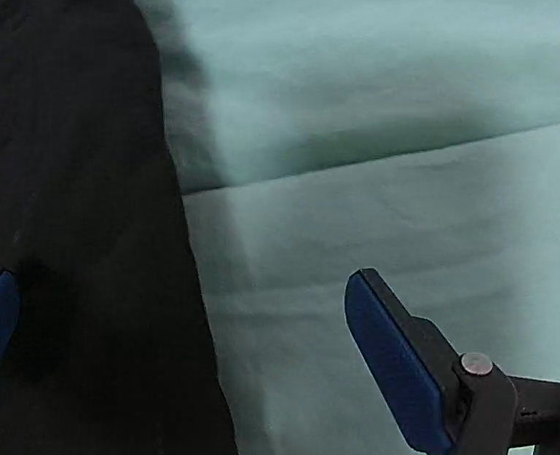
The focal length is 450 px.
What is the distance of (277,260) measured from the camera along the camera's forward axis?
0.180 meters

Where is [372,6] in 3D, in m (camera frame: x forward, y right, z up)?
(0.182, 0.046, 0.097)

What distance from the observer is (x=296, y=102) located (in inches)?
7.26

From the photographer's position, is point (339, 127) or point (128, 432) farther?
point (339, 127)

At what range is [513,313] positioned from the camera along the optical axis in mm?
172

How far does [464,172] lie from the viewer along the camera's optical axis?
0.176 metres

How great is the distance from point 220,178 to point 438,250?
96mm

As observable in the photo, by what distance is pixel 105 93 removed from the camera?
0.503ft

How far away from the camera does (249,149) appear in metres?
0.185

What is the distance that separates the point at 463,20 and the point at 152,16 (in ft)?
0.492

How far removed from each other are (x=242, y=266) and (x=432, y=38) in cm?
12.8

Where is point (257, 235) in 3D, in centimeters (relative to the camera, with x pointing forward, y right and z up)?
(18.2, -0.9, -0.3)

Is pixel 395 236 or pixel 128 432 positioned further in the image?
pixel 395 236

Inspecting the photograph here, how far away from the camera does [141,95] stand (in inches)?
6.28

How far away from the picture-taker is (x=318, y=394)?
0.176 metres

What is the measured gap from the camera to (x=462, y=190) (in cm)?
17.6

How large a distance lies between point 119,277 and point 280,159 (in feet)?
0.265

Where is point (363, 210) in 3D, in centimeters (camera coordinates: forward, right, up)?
(17.9, 3.4, 0.6)

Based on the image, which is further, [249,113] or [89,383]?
[249,113]

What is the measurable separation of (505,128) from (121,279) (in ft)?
0.545

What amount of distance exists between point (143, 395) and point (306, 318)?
0.070 metres
